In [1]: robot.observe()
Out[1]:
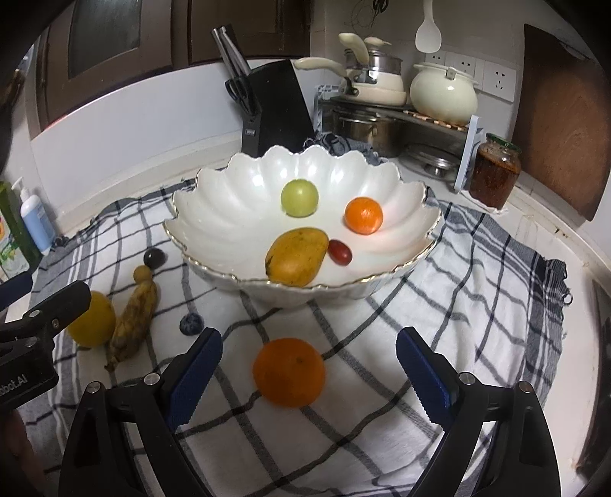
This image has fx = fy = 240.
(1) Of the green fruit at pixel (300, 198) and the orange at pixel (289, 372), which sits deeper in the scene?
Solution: That's the green fruit.
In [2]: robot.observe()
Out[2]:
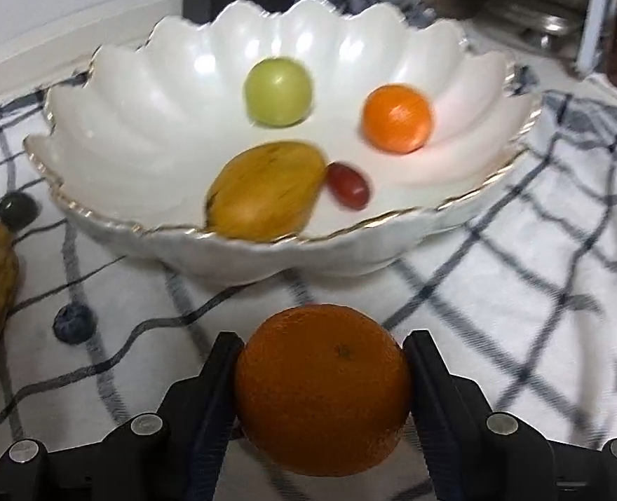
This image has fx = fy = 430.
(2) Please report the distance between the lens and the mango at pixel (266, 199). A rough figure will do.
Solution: Estimated at 185 millimeters.
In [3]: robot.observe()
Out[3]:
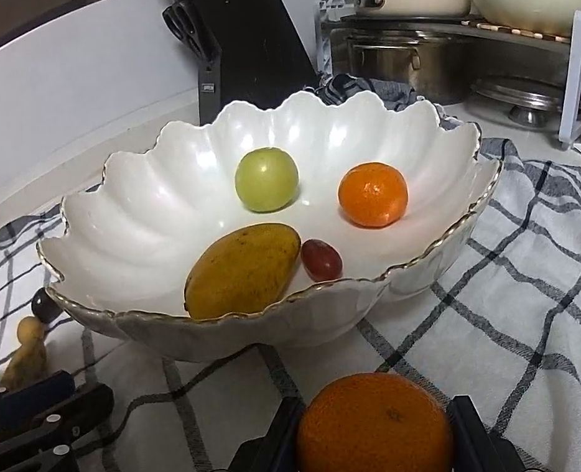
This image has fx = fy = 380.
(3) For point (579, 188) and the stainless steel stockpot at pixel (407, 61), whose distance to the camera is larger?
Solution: The more distant is the stainless steel stockpot at pixel (407, 61).
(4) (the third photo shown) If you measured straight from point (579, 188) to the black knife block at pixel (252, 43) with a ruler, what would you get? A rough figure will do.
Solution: Roughly 411 millimeters in a straight line.
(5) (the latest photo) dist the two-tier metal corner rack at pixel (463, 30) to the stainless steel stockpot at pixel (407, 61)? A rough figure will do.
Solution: Around 101 millimeters, point to point.
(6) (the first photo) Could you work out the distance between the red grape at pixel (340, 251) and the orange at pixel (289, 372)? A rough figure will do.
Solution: Approximately 128 millimeters.
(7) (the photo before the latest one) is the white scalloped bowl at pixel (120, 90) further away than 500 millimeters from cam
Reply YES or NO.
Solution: NO.
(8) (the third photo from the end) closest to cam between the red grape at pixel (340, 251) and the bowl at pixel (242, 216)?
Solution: The red grape is the nearer one.
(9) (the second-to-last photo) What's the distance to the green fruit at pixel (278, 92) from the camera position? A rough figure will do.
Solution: 265 millimeters, roughly.
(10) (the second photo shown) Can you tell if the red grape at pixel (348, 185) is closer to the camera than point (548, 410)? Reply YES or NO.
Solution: NO.
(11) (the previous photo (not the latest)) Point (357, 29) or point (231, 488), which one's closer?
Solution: Point (231, 488) sits closer.
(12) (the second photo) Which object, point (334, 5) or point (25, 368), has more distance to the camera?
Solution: It would be point (334, 5).
